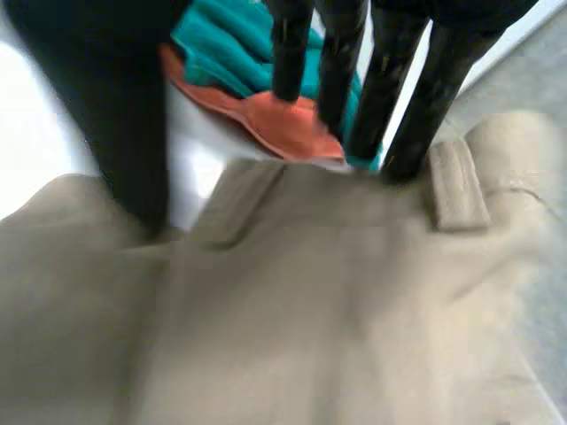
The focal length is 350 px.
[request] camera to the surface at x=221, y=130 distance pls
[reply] about 32.3cm
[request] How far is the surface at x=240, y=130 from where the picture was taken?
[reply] about 34.3cm
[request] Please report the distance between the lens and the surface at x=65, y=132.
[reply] about 21.2cm
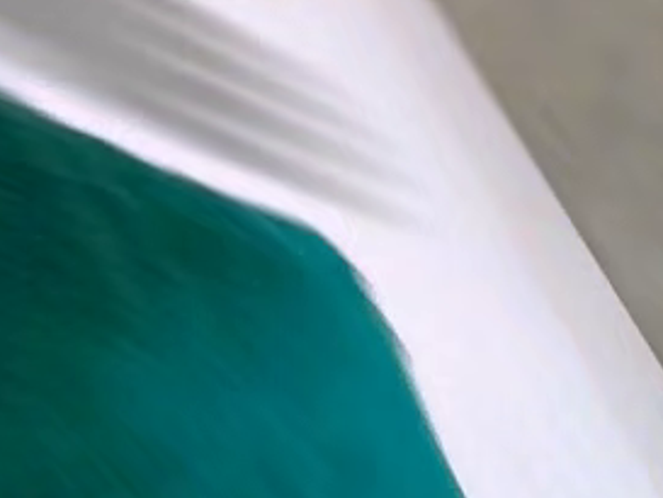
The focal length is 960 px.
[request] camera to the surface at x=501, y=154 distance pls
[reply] about 70.8cm
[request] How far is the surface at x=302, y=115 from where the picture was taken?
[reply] about 43.9cm
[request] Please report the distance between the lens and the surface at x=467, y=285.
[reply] about 47.5cm
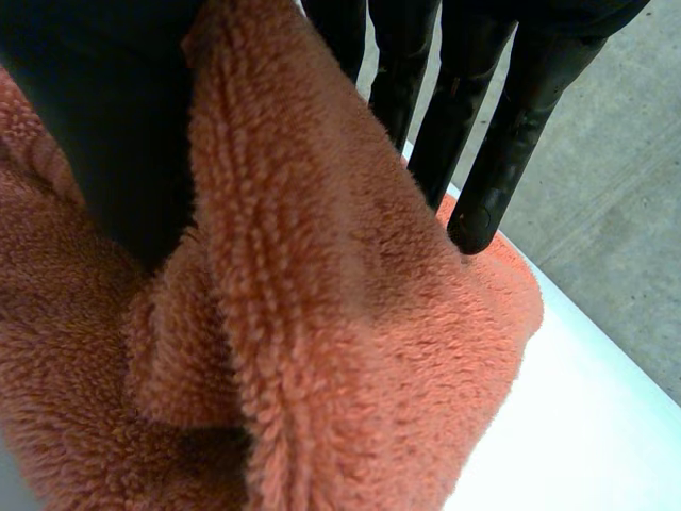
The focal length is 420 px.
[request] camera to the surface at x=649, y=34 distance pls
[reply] about 52.2cm
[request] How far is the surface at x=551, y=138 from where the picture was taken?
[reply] about 58.6cm
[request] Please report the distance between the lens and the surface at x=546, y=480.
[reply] about 17.6cm
